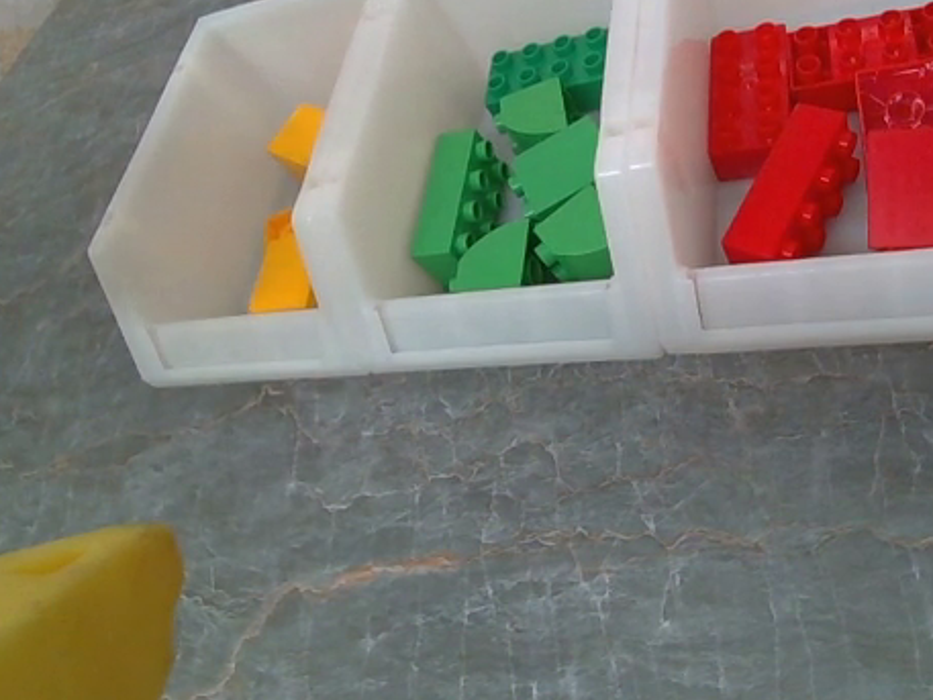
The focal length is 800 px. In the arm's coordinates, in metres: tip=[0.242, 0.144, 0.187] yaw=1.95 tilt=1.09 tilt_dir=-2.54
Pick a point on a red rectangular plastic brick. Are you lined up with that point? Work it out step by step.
Red rectangular plastic brick: at (811, 164)
Going straight down, the gripper lands at: (819, 698)
Offset right in the image ≈ 0.029 m
Offset up in the image ≈ 0.157 m
Image right, in the arm's axes = (cos(yaw), sin(yaw)) = (cos(1.95), sin(1.95)) = (-0.370, 0.929)
Image up, in the arm's axes = (-sin(yaw), cos(yaw)) = (-0.929, -0.370)
Move = offset right × image right + offset up × image up = 0.029 × (-0.370, 0.929) + 0.157 × (-0.929, -0.370) = (-0.157, -0.031) m
Goal = tip + move = (0.242, 0.144) + (-0.157, -0.031) = (0.085, 0.113) m
Length of the move = √((-0.157)² + (-0.031)²) = 0.160 m
Lined up (within 0.02 m)? 0.160 ≥ 0.02, so no
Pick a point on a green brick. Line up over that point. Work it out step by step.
Green brick: at (466, 174)
Going straight down, the gripper lands at: (819, 698)
Offset right in the image ≈ -0.107 m
Offset up in the image ≈ 0.196 m
Image right, in the arm's axes = (cos(yaw), sin(yaw)) = (cos(1.95), sin(1.95)) = (-0.370, 0.929)
Image up, in the arm's axes = (-sin(yaw), cos(yaw)) = (-0.929, -0.370)
Move = offset right × image right + offset up × image up = -0.107 × (-0.370, 0.929) + 0.196 × (-0.929, -0.370) = (-0.142, -0.172) m
Goal = tip + move = (0.242, 0.144) + (-0.142, -0.172) = (0.100, -0.028) m
Length of the move = √((-0.142)² + (-0.172)²) = 0.223 m
Lined up before moving (within 0.02 m)? 0.223 ≥ 0.02, so no
